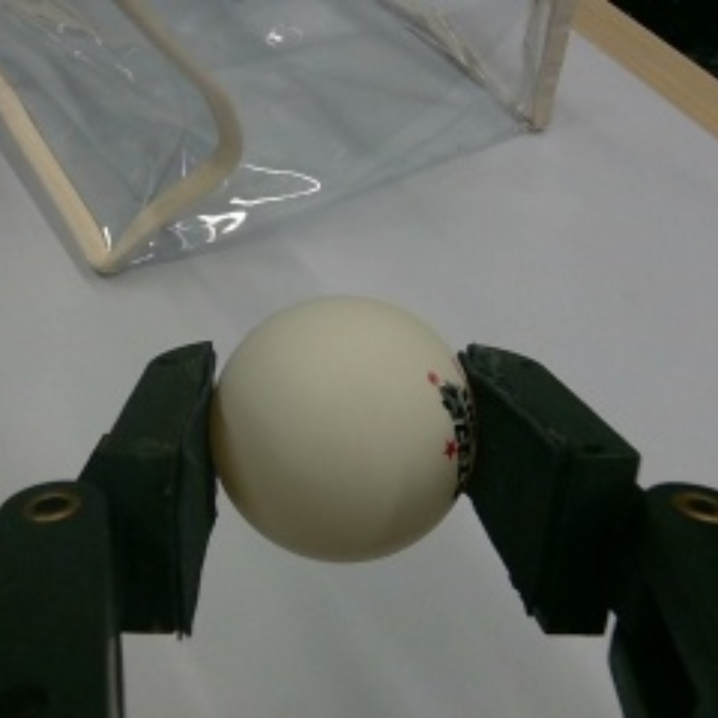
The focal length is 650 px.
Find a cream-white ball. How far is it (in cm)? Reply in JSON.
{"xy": [333, 429], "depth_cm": 6.8}
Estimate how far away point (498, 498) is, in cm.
8.2
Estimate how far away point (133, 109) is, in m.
0.306
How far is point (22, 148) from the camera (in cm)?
27.0
